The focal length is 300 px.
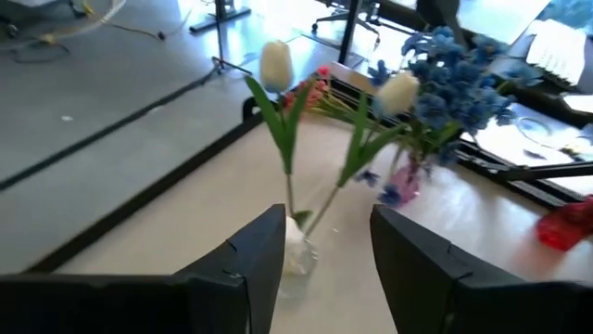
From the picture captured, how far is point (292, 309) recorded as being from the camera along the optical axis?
0.428m

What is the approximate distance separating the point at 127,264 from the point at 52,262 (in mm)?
97

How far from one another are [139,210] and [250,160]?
0.219 m

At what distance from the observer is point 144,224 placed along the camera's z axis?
48.7 centimetres

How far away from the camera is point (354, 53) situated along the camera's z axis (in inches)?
97.23

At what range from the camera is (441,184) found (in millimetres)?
622

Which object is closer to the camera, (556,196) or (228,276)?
(228,276)

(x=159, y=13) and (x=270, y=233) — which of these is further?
(x=159, y=13)

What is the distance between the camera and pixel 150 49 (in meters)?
2.384

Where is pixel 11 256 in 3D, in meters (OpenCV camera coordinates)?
(-1.237, 0.372, 1.278)

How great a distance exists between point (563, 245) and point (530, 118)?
39.4 centimetres

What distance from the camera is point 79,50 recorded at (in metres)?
2.290

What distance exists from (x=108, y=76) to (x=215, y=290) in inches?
100.88

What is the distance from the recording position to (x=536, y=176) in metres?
0.590

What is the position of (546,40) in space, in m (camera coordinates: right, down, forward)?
(0.773, -0.405, 0.929)

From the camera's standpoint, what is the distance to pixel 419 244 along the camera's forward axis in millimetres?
75

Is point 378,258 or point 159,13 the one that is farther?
point 159,13

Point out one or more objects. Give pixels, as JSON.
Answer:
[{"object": "clear vase", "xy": [298, 262]}]
